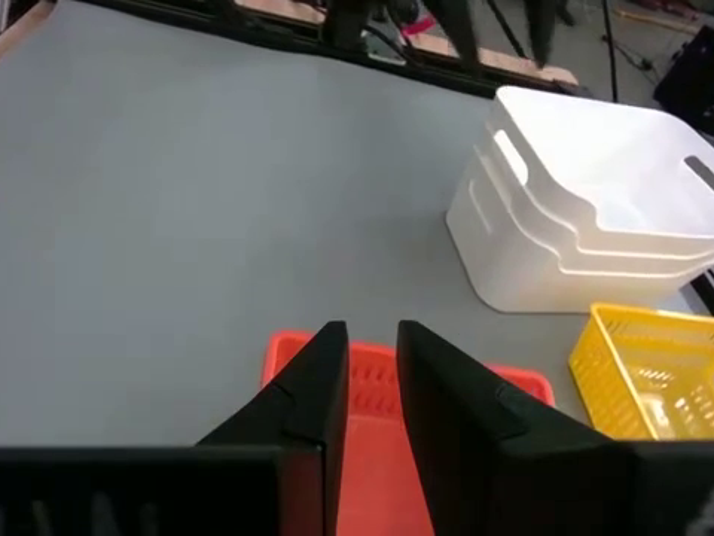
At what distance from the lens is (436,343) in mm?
93

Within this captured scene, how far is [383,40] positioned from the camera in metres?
0.70

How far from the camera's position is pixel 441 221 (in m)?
0.47

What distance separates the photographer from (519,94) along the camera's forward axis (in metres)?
0.41

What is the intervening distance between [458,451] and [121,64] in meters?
0.58

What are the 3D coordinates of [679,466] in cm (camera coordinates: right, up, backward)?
(2.3, -1.4, -3.6)

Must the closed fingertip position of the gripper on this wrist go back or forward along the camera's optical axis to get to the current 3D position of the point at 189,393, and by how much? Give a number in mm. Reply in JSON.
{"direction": "forward", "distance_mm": 178}

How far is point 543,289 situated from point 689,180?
0.574 ft

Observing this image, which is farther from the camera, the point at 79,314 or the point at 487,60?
the point at 487,60

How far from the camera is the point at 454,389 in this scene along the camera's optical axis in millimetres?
74

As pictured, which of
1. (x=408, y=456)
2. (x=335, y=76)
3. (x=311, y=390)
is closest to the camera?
(x=311, y=390)

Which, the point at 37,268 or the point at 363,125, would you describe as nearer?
the point at 37,268

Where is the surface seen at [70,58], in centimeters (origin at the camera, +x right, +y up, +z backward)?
(-31.4, 22.9, -50.0)

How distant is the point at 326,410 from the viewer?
2.59 inches

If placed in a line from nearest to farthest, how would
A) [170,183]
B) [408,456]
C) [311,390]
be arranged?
[311,390] → [408,456] → [170,183]

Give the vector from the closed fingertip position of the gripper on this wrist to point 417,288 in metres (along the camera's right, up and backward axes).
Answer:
(0.045, 0.001, -0.289)

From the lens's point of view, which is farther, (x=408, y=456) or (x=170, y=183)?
(x=170, y=183)

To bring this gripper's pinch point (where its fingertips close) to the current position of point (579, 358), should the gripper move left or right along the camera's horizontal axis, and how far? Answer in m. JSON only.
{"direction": "right", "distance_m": 0.161}

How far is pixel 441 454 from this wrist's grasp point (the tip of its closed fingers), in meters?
0.03

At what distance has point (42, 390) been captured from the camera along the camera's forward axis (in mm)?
265

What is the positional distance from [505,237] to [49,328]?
322 mm

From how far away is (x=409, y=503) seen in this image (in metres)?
0.28

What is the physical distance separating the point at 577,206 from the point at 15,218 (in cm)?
40.5

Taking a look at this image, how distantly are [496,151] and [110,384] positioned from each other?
32.0cm

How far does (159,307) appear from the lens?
1.059 feet

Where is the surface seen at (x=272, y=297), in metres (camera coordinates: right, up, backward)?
(-0.063, -0.022, -0.354)
